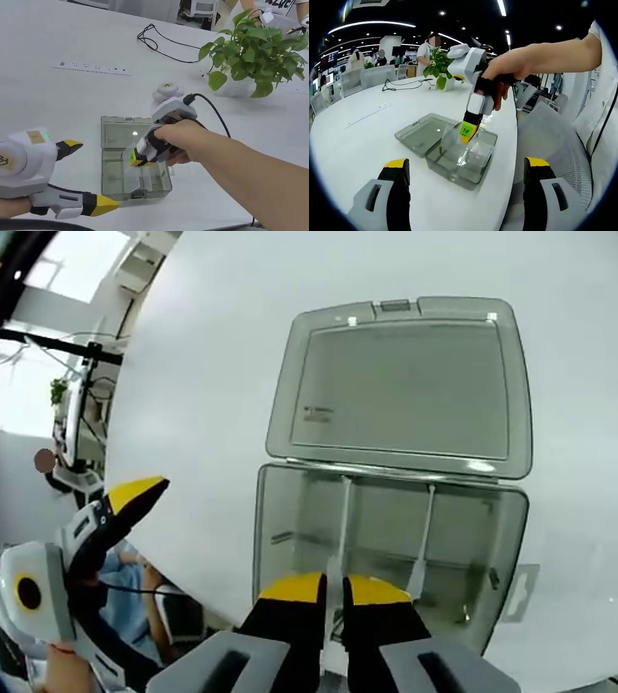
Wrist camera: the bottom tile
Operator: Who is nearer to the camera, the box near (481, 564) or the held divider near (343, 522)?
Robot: box
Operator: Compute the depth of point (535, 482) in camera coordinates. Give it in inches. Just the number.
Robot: 4.6
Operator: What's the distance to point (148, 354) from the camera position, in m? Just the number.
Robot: 0.412
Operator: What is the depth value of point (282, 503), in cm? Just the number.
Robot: 18.3
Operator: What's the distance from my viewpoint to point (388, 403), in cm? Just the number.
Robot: 15.0
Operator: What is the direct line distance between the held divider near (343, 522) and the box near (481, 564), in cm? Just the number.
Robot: 10.5
